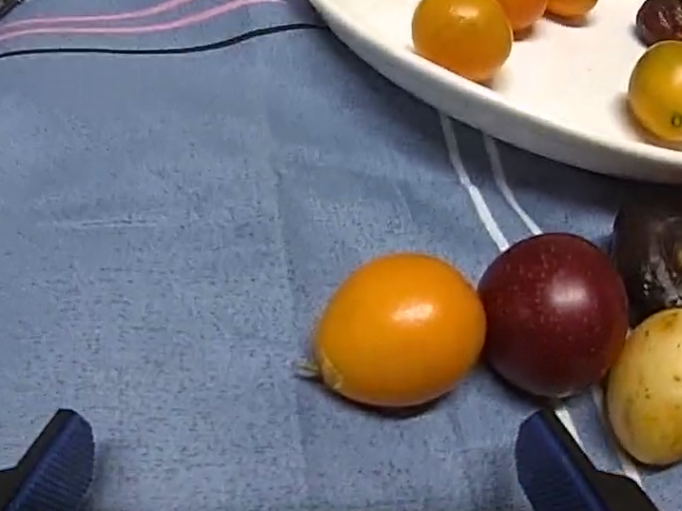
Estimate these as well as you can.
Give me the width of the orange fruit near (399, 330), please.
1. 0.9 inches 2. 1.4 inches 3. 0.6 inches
2

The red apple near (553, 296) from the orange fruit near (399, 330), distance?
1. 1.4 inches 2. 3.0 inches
1

